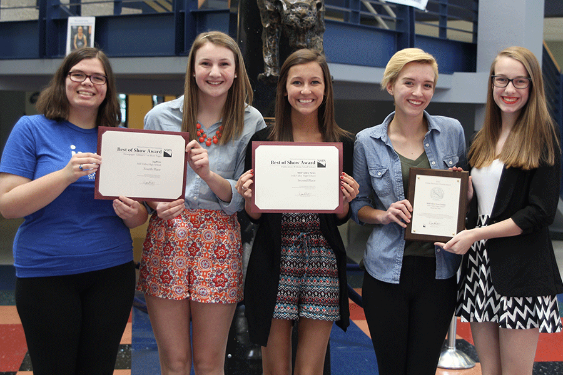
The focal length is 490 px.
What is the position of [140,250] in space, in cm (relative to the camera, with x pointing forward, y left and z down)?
(676, 196, 88)

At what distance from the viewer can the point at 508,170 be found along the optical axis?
1892 mm

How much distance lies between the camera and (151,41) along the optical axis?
6809 mm

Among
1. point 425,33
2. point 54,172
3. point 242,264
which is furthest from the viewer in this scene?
point 425,33

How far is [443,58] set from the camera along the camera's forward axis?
760cm

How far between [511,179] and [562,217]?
8672 millimetres

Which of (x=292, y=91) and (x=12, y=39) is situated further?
(x=12, y=39)

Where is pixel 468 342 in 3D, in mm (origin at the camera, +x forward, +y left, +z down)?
(3762, -1444, 1202)

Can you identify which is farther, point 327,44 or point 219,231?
point 327,44

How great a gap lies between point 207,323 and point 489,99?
148 cm

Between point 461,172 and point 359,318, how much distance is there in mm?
2666

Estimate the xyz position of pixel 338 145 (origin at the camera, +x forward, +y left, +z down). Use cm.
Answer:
(190, -22, -16)

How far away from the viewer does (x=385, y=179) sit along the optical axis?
201cm

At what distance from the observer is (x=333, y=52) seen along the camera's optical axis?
21.4ft

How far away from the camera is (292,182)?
192 centimetres

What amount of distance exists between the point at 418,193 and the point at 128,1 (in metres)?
6.19

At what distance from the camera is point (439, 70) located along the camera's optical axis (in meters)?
7.42

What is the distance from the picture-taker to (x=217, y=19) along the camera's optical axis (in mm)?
6438

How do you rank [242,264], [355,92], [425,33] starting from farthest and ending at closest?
[425,33], [355,92], [242,264]

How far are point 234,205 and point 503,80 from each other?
3.91ft

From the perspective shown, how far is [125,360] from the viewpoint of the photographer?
3.34 metres

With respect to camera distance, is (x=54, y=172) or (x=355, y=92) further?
(x=355, y=92)

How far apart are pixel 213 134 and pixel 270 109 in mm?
680
